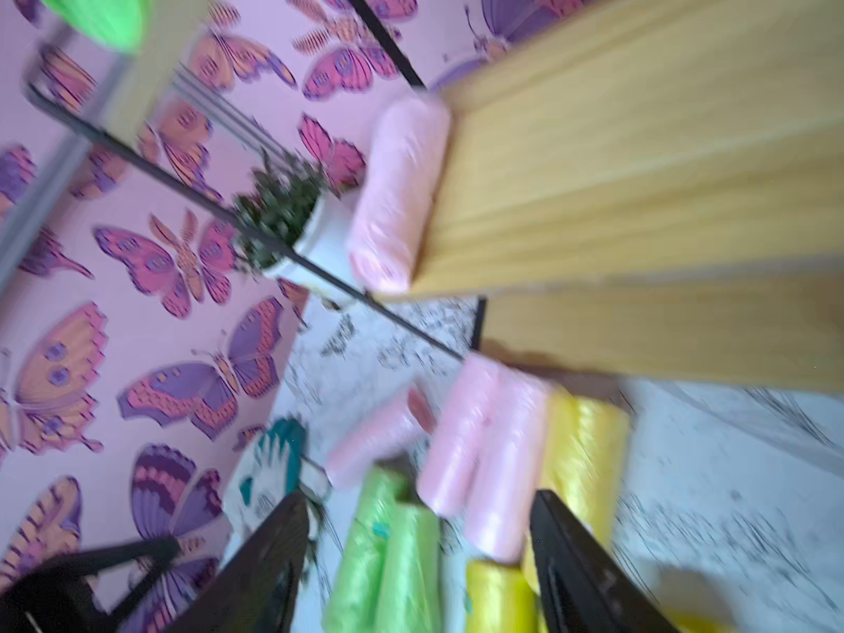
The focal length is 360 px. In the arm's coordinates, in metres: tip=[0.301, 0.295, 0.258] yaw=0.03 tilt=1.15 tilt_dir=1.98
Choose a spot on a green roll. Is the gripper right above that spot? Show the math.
Green roll: at (411, 601)
Where the gripper would land: (639, 536)
Offset right in the picture ~ -0.177 m
Offset up in the picture ~ -0.045 m
Picture right, in the arm's axes = (cos(yaw), sin(yaw)) = (cos(0.03), sin(0.03)) = (1.000, 0.030)
Picture up, in the arm's axes = (-sin(yaw), cos(yaw)) = (-0.030, 1.000)
Move = offset right * picture right + offset up * picture up = -0.177 * (1.000, 0.030) + (-0.045) * (-0.030, 1.000) = (-0.176, -0.050) m
New position = tip + move = (0.301, 0.295) + (-0.176, -0.050) = (0.125, 0.245) m
Length of the move = sqrt((-0.176)**2 + (-0.050)**2) = 0.183 m
Lined up (within 0.02 m)? 0.183 >= 0.02, so no
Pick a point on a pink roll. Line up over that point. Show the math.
Pink roll: at (446, 476)
Where the gripper would land: (639, 536)
Offset right in the picture ~ -0.141 m
Offset up in the picture ~ 0.045 m
Picture right, in the arm's axes = (cos(yaw), sin(yaw)) = (cos(0.03), sin(0.03)) = (1.000, 0.030)
Picture up, in the arm's axes = (-sin(yaw), cos(yaw)) = (-0.030, 1.000)
Move = offset right * picture right + offset up * picture up = -0.141 * (1.000, 0.030) + 0.045 * (-0.030, 1.000) = (-0.142, 0.041) m
New position = tip + move = (0.301, 0.295) + (-0.142, 0.041) = (0.159, 0.336) m
Length of the move = sqrt((-0.142)**2 + 0.041**2) = 0.148 m
Lined up before the move (within 0.02 m)? 0.148 >= 0.02, so no
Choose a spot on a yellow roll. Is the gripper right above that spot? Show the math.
Yellow roll: at (590, 427)
Where the gripper would land: (639, 536)
Offset right in the picture ~ -0.004 m
Offset up in the picture ~ 0.064 m
Picture right, in the arm's axes = (cos(yaw), sin(yaw)) = (cos(0.03), sin(0.03)) = (1.000, 0.030)
Picture up, in the arm's axes = (-sin(yaw), cos(yaw)) = (-0.030, 1.000)
Move = offset right * picture right + offset up * picture up = -0.004 * (1.000, 0.030) + 0.064 * (-0.030, 1.000) = (-0.006, 0.064) m
New position = tip + move = (0.301, 0.295) + (-0.006, 0.064) = (0.295, 0.359) m
Length of the move = sqrt((-0.006)**2 + 0.064**2) = 0.064 m
Lined up (within 0.02 m)? 0.064 >= 0.02, so no
